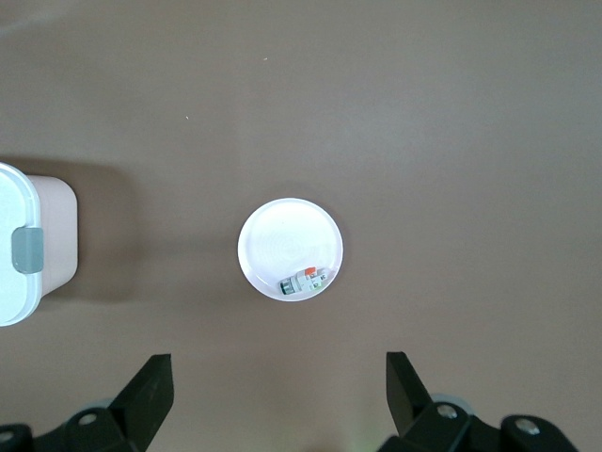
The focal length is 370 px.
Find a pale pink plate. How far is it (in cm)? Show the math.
Position in the image: (273, 240)
Endpoints: (237, 250), (342, 250)
Size in the image = 342 - 237 = 105 px
Actual size ~ 18.6 cm
Depth = focal length * actual size / size in the image = 370 * 18.6 / 105 = 65.5 cm
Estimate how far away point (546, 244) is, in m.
0.648
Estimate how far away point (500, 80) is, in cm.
61.1
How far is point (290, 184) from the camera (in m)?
0.642
